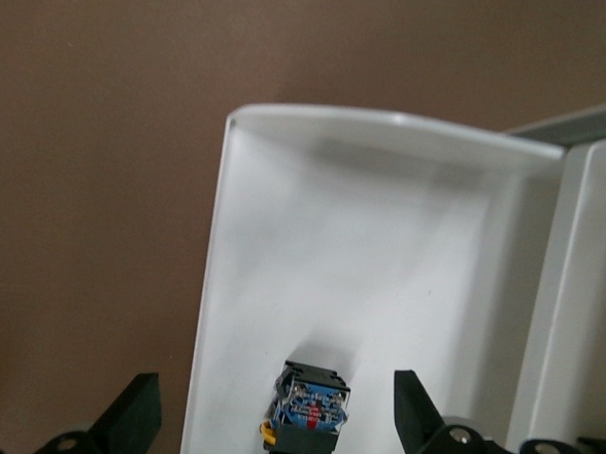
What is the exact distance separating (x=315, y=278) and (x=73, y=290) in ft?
0.573

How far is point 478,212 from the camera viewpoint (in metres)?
0.247

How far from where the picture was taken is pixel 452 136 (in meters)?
0.177

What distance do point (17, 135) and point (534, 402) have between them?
337 millimetres

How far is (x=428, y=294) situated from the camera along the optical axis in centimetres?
24.6

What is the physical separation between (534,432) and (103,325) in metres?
0.270

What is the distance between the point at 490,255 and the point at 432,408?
0.158 metres

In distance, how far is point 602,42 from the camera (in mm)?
345

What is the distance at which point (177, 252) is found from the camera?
0.948ft

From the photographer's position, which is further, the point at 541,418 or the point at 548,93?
the point at 548,93

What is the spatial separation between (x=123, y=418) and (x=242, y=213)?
121 millimetres

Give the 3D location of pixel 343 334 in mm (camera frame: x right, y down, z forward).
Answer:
(24, 64, 238)

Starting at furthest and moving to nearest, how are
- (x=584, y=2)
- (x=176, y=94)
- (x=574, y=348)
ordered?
(x=584, y=2), (x=176, y=94), (x=574, y=348)

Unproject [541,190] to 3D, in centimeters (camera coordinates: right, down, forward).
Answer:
(15.0, -2.3, 24.9)

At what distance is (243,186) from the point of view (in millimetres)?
217

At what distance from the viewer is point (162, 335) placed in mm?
291

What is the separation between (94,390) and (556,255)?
305 mm

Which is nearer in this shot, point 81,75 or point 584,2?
point 81,75

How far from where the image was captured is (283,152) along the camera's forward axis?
21.9 cm

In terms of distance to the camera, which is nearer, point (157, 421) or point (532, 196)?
point (157, 421)

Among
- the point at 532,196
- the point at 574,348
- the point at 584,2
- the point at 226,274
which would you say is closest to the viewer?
the point at 574,348

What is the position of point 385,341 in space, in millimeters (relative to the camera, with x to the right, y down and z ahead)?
(51, 70, 244)

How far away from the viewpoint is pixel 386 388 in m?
0.247
